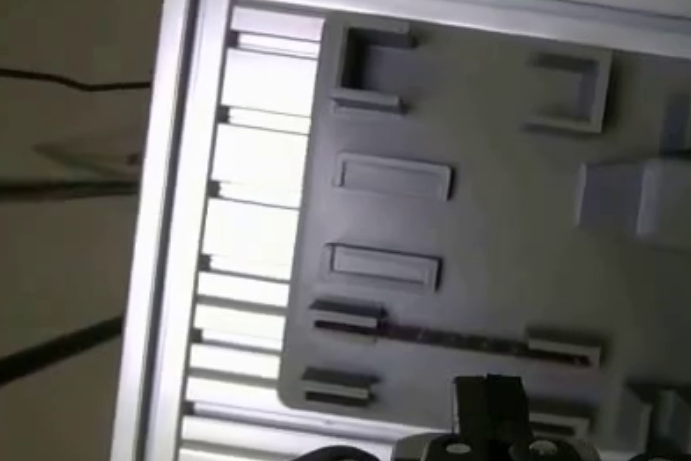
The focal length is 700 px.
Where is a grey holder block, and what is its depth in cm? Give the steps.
Location: (660, 201)
Edges: (649, 241), (658, 157)
Size in pixels = sqrt((658 - 649)**2 + (241 - 157)**2) = 84 px
Physical size ~ 2.7 cm
Depth = focal length * physical size / size in pixels = 700 * 2.7 / 84 = 22.5 cm
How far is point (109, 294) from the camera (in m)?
1.16
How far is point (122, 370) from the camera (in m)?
0.37
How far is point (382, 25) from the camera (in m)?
0.32
